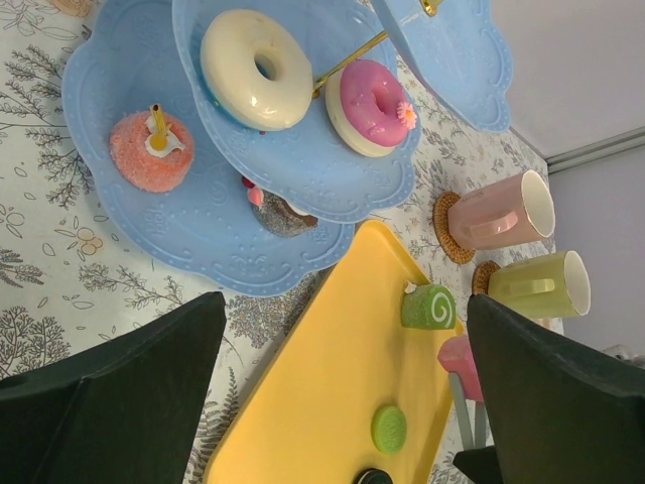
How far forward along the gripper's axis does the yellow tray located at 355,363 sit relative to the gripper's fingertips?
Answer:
Roughly 3.8 in
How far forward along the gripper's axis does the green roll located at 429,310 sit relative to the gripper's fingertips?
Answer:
Roughly 6.3 in
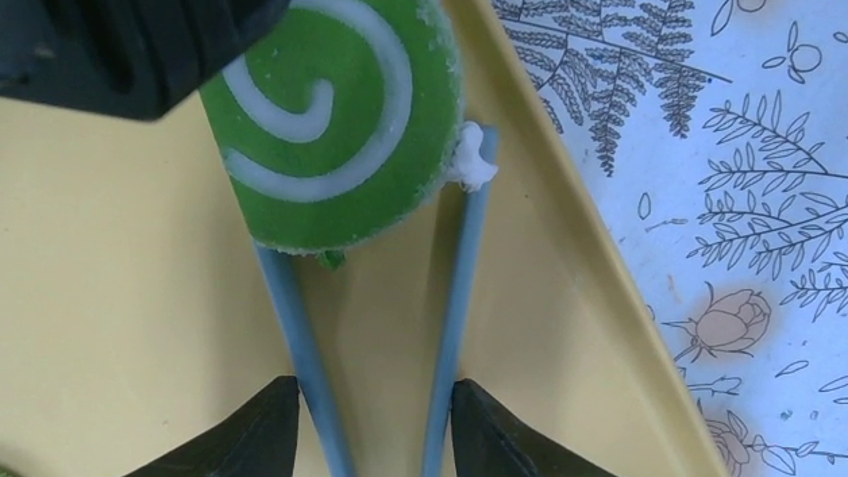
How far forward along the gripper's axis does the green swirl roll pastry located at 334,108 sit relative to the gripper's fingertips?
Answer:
Roughly 0.7 in
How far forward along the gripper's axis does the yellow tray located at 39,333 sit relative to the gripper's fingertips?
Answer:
Roughly 0.5 in
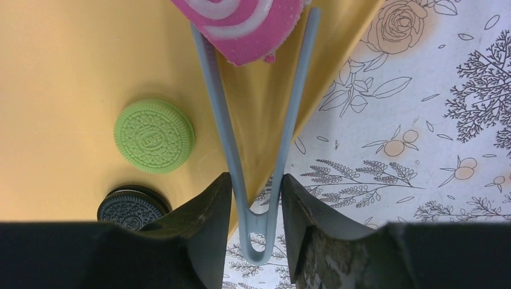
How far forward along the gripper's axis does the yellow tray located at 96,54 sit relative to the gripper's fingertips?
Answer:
Roughly 1.8 in
